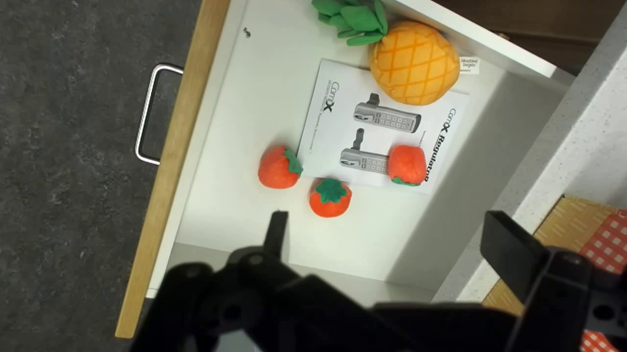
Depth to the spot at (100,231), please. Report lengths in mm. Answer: It's roughly 1216 millimeters from the lens.
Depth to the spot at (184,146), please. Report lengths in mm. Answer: It's roughly 315 millimeters from the lens.
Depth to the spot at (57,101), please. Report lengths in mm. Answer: It's roughly 1019 millimeters from the lens.
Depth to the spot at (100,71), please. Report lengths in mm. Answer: It's roughly 1007 millimeters from the lens.
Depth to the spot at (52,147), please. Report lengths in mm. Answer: It's roughly 1070 millimeters from the lens.
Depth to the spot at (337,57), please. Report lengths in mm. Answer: It's roughly 427 millimeters from the lens.
